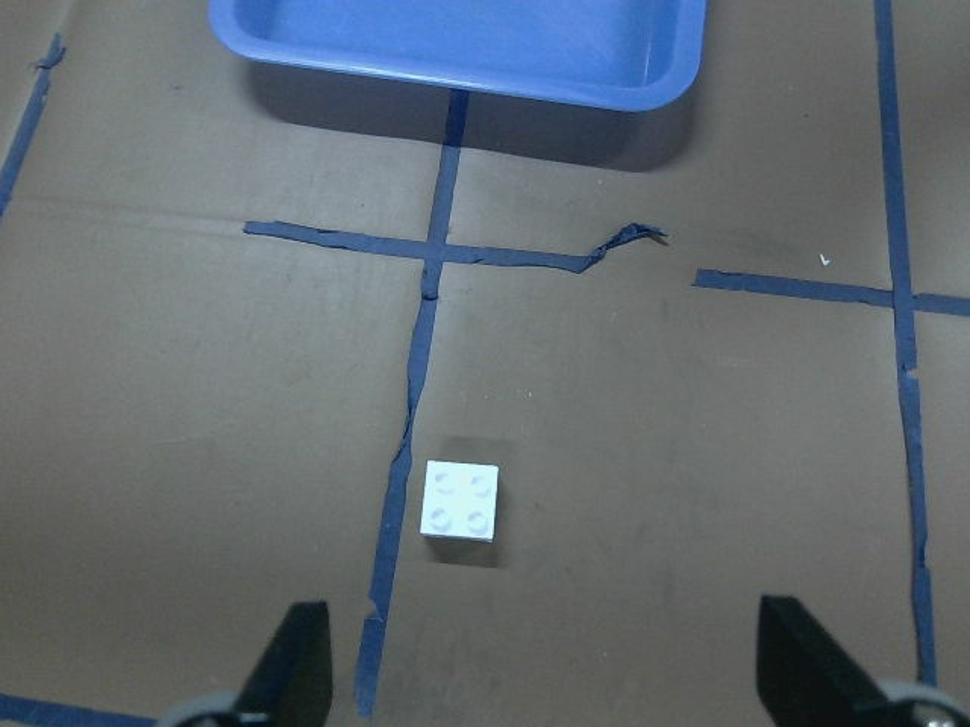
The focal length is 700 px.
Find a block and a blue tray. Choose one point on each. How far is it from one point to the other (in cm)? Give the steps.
Block: pixel (459, 488), depth ≈ 30.5 cm
Blue tray: pixel (608, 53), depth ≈ 40.3 cm
Gap in the image plane ≈ 24.6 cm
Depth gap = 40.3 − 30.5 = 9.8 cm
Total distance = √(gap in the image plane² + depth gap²) = √(24.6² + 9.8²) = 26.5 cm
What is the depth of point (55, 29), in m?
0.414
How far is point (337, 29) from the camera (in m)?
0.410
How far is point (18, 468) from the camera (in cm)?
33.1
